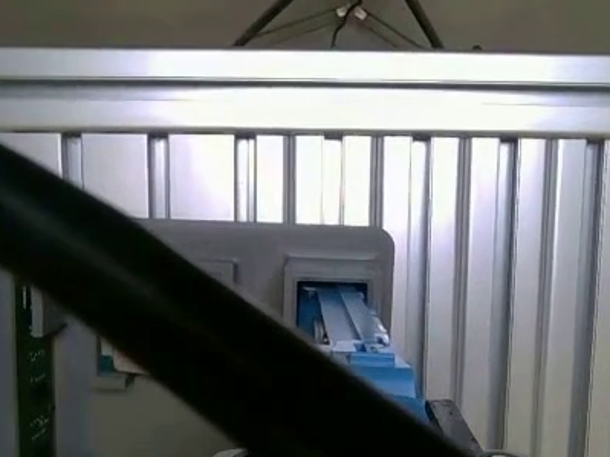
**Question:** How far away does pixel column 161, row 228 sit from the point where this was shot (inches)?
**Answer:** 10.7

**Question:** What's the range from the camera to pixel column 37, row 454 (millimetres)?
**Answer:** 262

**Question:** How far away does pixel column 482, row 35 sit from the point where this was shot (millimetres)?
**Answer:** 1098

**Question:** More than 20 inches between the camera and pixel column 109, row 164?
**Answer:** no

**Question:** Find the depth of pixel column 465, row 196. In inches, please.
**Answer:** 10.9

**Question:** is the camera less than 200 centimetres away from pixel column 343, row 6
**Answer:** yes

